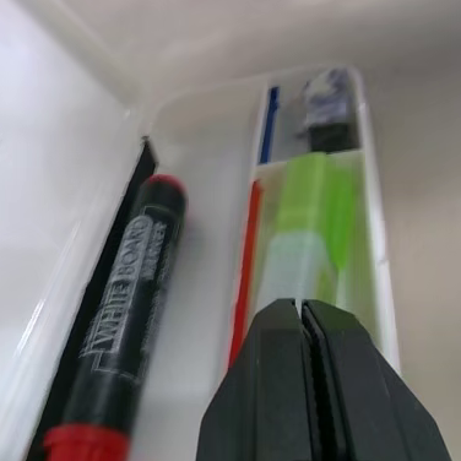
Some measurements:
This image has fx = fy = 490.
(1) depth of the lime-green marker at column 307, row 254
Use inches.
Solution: 4.9
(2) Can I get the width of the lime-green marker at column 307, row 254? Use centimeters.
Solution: 2.2
